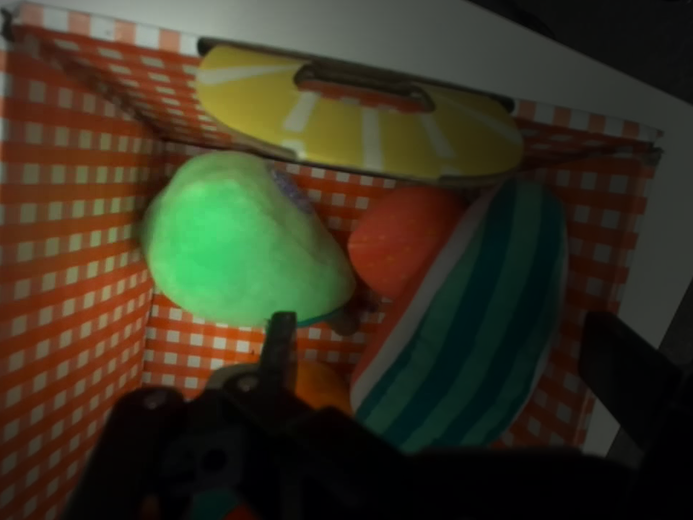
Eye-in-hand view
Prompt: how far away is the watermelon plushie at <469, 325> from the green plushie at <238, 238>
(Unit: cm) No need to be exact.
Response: 8

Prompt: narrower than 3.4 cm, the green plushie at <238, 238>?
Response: No.

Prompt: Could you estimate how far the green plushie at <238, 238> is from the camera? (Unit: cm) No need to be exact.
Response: 18

